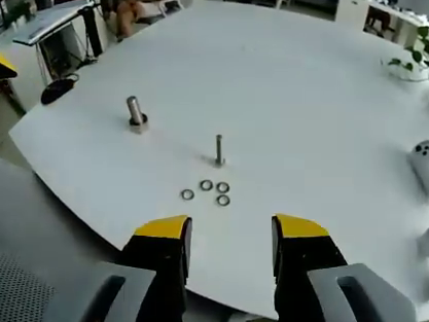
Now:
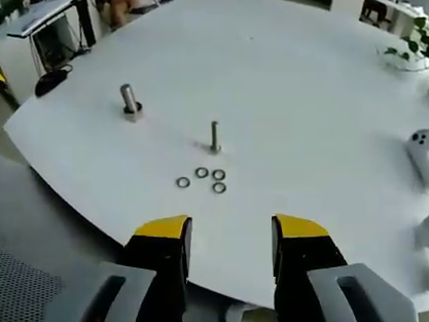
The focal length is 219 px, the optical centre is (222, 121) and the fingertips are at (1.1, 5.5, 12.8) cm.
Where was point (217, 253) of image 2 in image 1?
[219, 263]
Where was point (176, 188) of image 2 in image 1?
[180, 200]
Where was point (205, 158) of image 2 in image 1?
[209, 171]
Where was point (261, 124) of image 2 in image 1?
[266, 137]
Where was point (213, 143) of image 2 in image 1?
[218, 156]
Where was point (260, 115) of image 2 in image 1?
[265, 128]
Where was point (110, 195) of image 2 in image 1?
[114, 205]
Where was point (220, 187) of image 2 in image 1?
[224, 200]
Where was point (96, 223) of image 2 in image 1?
[99, 232]
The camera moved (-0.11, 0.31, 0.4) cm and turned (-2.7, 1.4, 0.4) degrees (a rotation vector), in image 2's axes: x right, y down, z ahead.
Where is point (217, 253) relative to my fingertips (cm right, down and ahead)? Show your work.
Same point in image 1: (219, 263)
Lens distortion: too large to triangulate
Depth ≈ 21.6 cm
Right of the camera ≈ -0.6 cm
Down from the camera ≈ 15.1 cm
From the fingertips = (right, down, depth) − fingertips = (-0.6, 15.1, 21.6) − (1.1, 5.5, 12.8) = (-1.7, 9.6, 8.8) cm
Between the fingers? no
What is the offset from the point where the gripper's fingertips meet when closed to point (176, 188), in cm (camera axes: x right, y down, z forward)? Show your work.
Same point in image 1: (180, 200)
Lens distortion: small
Corrected for the turn = (180, 200) rotated by (2.7, -1.4, -0.4) degrees = (176, 189)
Parallax in y = 189 − 188 = 1 px, too small to triangulate
Depth ≈ 27.5 cm
Right of the camera ≈ -6.1 cm
Down from the camera ≈ 8.9 cm
From the fingertips = (right, down, depth) − fingertips = (-6.1, 8.9, 27.5) − (1.1, 5.5, 12.8) = (-7.2, 3.4, 14.7) cm
Between the fingers? no
